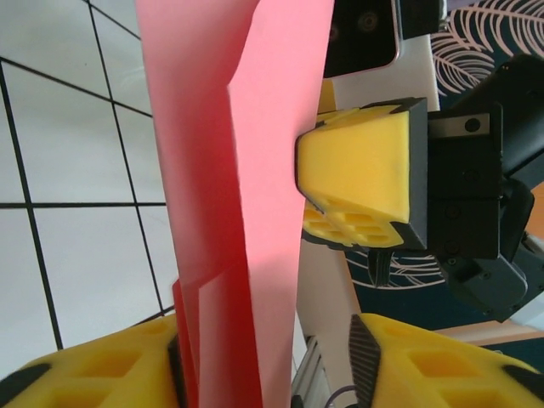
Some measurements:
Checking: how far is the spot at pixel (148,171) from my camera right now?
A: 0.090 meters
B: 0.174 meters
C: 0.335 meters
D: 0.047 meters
C

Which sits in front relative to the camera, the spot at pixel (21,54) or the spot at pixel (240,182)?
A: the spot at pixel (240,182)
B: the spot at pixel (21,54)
A

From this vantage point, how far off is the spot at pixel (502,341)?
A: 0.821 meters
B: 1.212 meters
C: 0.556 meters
C

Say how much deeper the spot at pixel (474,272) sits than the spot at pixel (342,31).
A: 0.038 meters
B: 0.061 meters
B

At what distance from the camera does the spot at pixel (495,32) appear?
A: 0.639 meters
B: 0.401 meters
A

